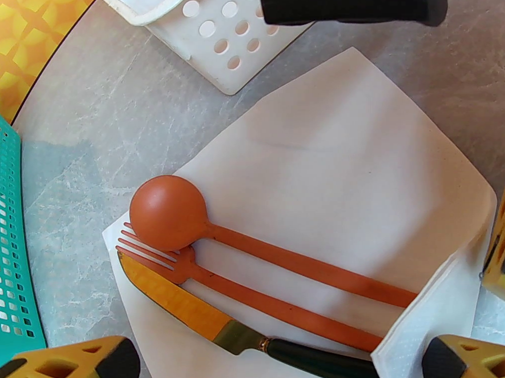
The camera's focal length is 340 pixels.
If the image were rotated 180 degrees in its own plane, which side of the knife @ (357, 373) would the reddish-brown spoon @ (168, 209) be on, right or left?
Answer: Right.
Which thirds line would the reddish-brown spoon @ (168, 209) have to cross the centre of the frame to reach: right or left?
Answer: Right.
